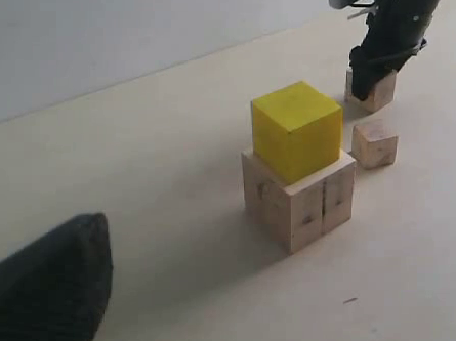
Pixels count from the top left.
Please say distance from gripper finger tip until the yellow cube located at (296,121). Tell me briefly. -> Around 0.310 m, I'd say.
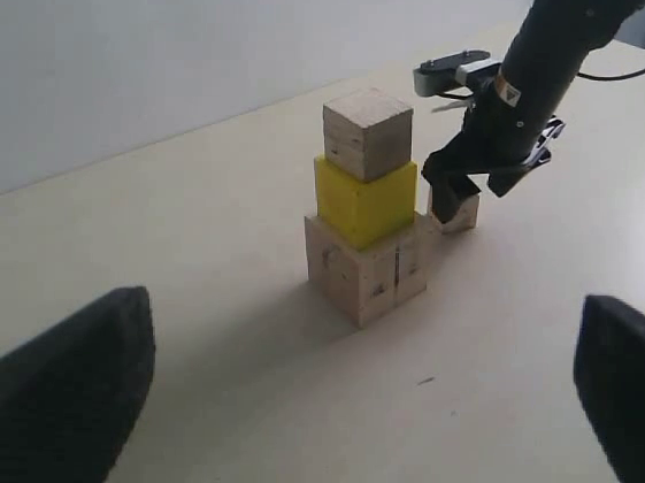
Please say distance from gripper finger tip until the yellow cube located at (366,212). Tell me briefly. -> Around 0.314 m, I'd say.
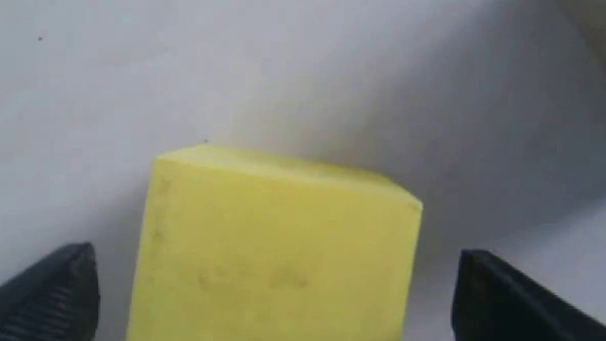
Please say distance from gripper finger tip until the yellow cube located at (272,279). Tell me briefly. -> Around 0.013 m, I'd say.
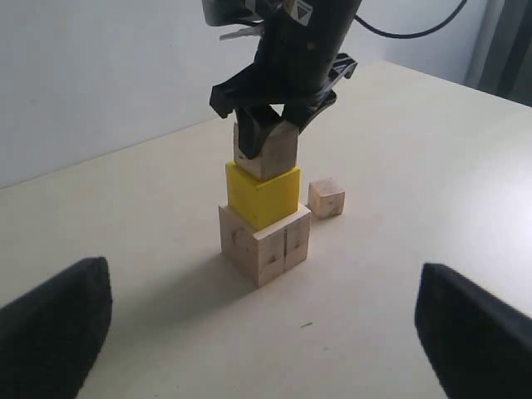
Please say distance from gripper finger tip until the yellow cube located at (263,203). Tell me briefly. -> Around 0.314 m, I'd say.
